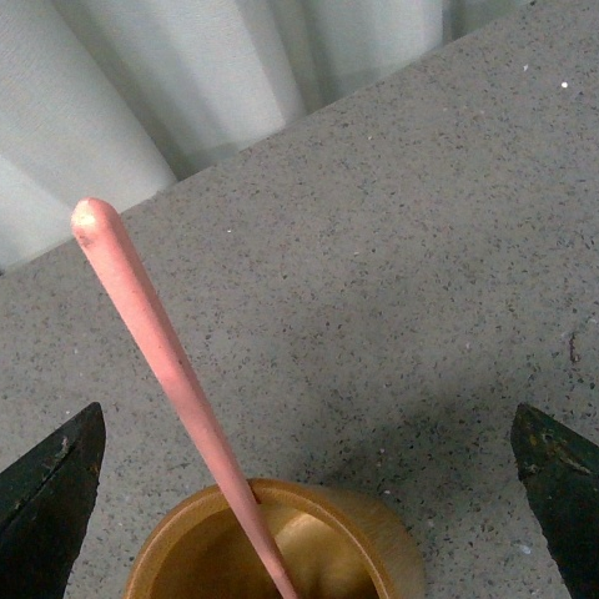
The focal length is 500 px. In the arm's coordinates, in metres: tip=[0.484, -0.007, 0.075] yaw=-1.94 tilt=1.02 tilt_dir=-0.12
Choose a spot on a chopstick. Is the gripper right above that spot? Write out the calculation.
Chopstick: pixel (170, 362)
Where the gripper would land: (397, 493)
Gap right in the image ≈ -0.023 m
Gap up in the image ≈ 0.010 m
Image right, in the arm's axes = (cos(yaw), sin(yaw)) = (cos(-1.94), sin(-1.94)) = (-0.361, -0.933)
Image up, in the arm's axes = (-sin(yaw), cos(yaw)) = (0.933, -0.361)
Move = gap right × image right + gap up × image up = -0.023 × (-0.361, -0.933) + 0.010 × (0.933, -0.361) = (0.018, 0.018) m
Goal = tip + move = (0.484, -0.007) + (0.018, 0.018) = (0.502, 0.011) m
Length of the move = √(0.018² + 0.018²) = 0.025 m
Lined up (within 0.02 m)? 0.025 ≥ 0.02, so no
